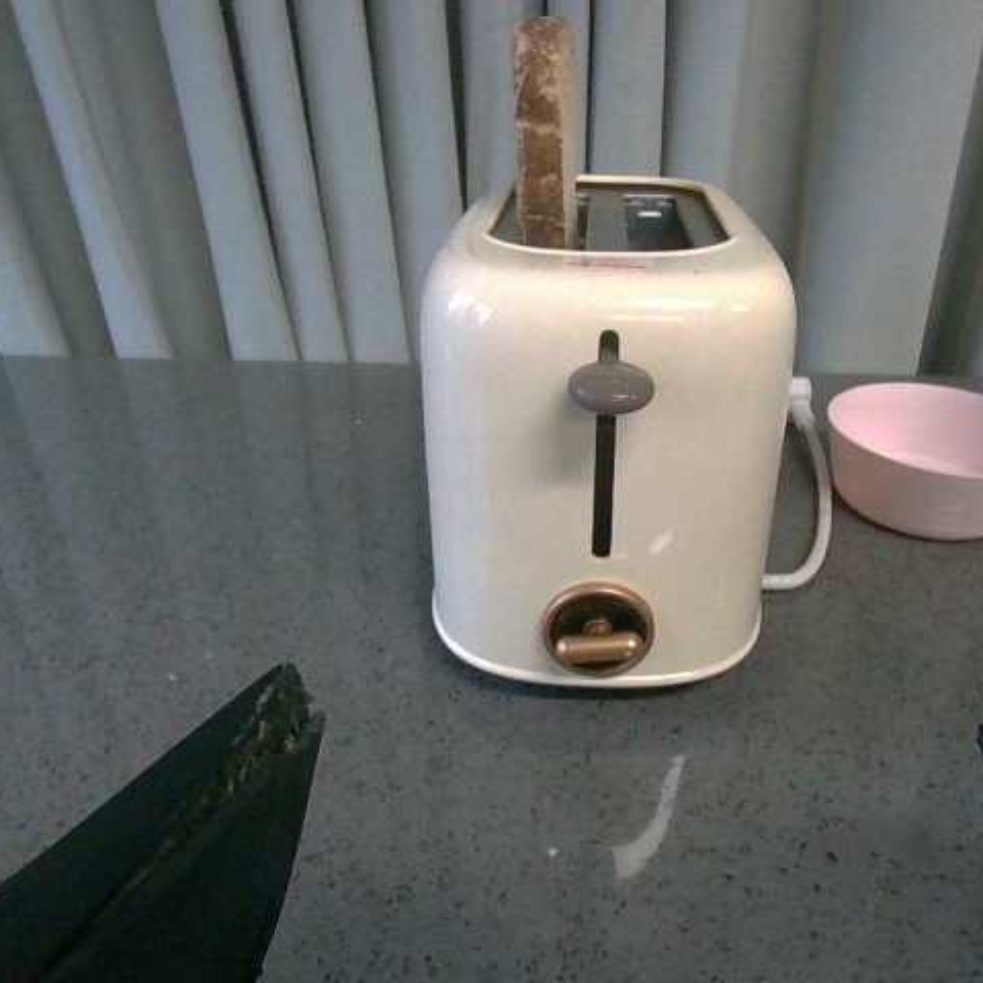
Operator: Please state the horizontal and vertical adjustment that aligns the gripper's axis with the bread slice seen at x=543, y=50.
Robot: left 1.5cm, up 6.5cm
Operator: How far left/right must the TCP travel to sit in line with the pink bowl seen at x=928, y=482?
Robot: right 16.8cm
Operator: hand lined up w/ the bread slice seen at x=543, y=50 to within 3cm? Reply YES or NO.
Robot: NO
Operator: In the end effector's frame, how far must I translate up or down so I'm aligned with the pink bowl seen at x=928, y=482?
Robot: down 11.8cm
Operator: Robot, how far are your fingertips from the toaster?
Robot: around 13.2cm
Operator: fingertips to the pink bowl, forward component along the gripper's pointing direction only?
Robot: around 26.8cm
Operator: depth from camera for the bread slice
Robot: around 28.8cm
